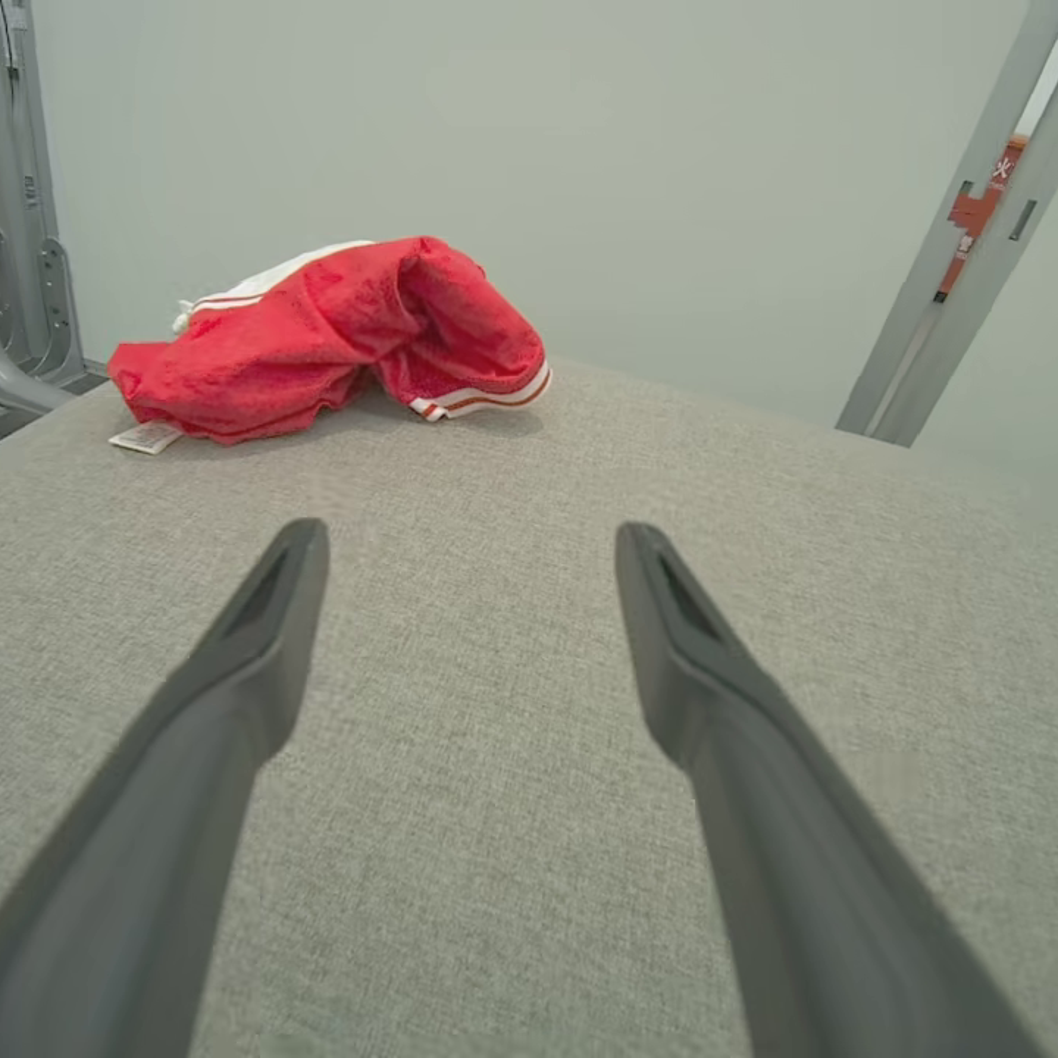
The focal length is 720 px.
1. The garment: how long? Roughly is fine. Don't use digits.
Nineteen centimetres
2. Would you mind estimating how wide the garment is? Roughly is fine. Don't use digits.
Eight centimetres
